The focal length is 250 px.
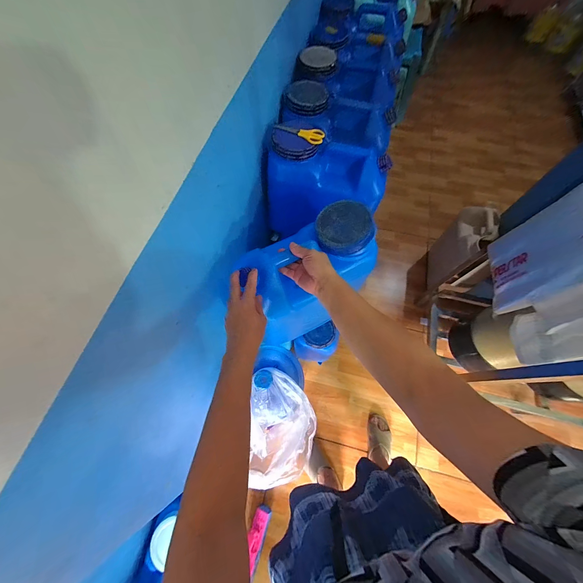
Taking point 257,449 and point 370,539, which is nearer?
point 370,539

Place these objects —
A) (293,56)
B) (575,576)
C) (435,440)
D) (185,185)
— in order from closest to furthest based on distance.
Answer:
(575,576) → (435,440) → (185,185) → (293,56)

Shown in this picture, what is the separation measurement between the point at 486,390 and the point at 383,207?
4.288 ft

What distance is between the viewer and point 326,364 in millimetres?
1220

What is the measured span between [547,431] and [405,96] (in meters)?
2.277

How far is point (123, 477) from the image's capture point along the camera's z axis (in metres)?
0.418

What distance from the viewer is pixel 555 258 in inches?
22.03

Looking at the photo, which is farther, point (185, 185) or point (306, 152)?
point (306, 152)

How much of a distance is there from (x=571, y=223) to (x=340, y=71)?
773mm

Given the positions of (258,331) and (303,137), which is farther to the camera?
(303,137)

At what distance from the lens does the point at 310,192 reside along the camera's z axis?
70.5 centimetres

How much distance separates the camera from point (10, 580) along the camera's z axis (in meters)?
0.253

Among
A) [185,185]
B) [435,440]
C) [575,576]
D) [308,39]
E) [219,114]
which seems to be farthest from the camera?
[308,39]

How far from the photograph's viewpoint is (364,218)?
493 millimetres

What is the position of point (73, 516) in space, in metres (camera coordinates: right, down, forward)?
(-0.289, 0.298, 0.328)

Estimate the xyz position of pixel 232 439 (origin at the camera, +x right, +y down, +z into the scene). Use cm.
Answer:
(-7.7, 19.3, 32.2)

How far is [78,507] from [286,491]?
977 mm

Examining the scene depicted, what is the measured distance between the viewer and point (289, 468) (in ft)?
2.546

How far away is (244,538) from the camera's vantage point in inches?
10.58

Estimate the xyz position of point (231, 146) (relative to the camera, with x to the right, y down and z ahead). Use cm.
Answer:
(-11.8, -28.2, 48.3)

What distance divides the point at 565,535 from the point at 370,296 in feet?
4.182

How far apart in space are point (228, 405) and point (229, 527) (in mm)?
123

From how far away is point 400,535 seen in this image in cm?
54.4
